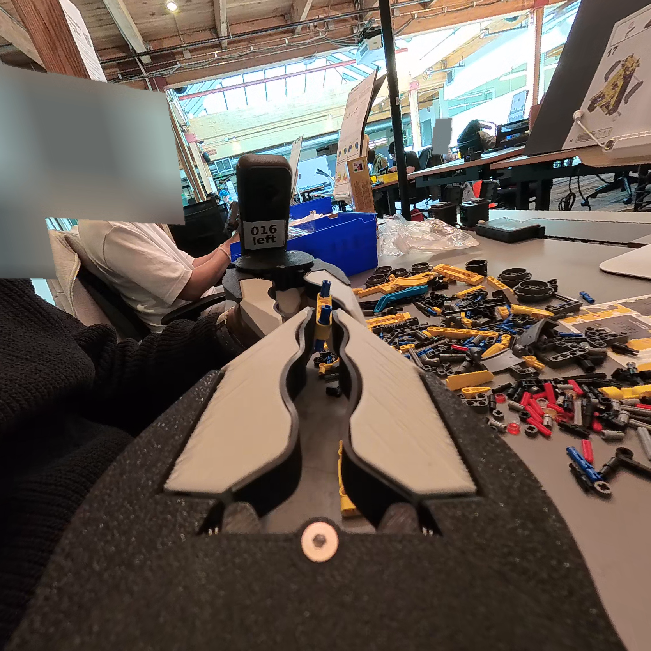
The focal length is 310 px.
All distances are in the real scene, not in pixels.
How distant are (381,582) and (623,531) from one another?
0.581 feet

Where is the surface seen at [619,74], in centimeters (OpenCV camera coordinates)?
(32.6, -27.7, 36.5)

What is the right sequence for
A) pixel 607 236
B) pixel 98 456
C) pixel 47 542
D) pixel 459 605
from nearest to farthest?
1. pixel 459 605
2. pixel 47 542
3. pixel 98 456
4. pixel 607 236

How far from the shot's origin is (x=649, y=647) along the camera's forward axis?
10.9 centimetres

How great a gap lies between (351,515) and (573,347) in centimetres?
23.0

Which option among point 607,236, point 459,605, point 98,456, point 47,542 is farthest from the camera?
point 607,236

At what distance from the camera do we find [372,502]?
0.070 meters

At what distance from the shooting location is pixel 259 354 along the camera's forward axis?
0.103 m

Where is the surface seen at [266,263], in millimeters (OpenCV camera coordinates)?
(-53, -54, 284)

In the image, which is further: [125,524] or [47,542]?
[47,542]

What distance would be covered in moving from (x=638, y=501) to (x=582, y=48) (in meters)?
0.545

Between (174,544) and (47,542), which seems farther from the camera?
(47,542)

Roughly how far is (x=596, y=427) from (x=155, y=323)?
120.6cm

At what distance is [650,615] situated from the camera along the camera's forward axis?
0.117 meters

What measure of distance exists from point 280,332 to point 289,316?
167 mm

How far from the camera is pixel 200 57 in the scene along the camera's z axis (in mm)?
5242

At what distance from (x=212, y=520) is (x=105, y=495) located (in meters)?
0.023

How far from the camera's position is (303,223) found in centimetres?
77.1

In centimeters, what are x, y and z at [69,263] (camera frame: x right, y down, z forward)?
(-74.2, -17.5, 92.3)

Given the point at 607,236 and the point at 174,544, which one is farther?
the point at 607,236

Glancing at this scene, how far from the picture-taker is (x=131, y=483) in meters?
0.063

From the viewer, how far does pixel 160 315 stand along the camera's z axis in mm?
1112

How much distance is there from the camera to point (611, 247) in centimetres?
46.1
